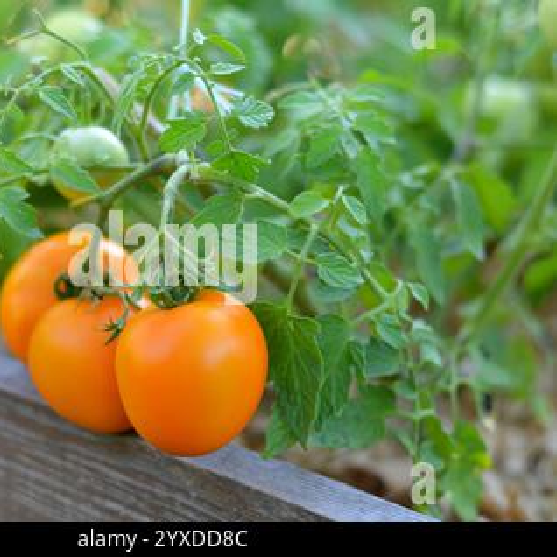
- width of the ripe tomato at (191,373): 7 cm
- the tomato cluster at (144,363) measured length: 12 cm
- width (the unripe green fruit at (91,156)): 3 cm
- sensor-to-unripe green fruit at (91,156) distance: 80 cm
